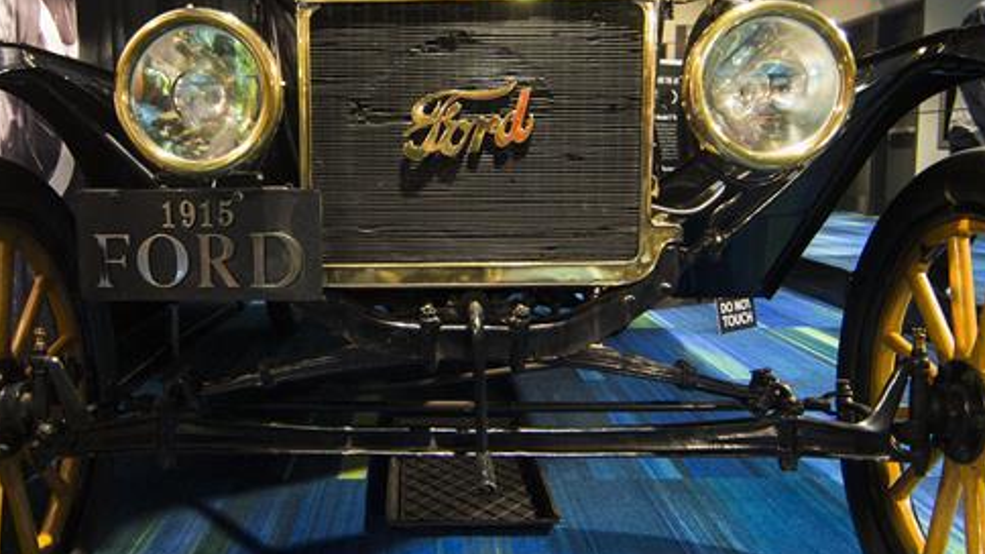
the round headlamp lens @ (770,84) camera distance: 1.3 metres
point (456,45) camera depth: 1.4 metres
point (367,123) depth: 1.4 metres
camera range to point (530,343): 1.4 metres
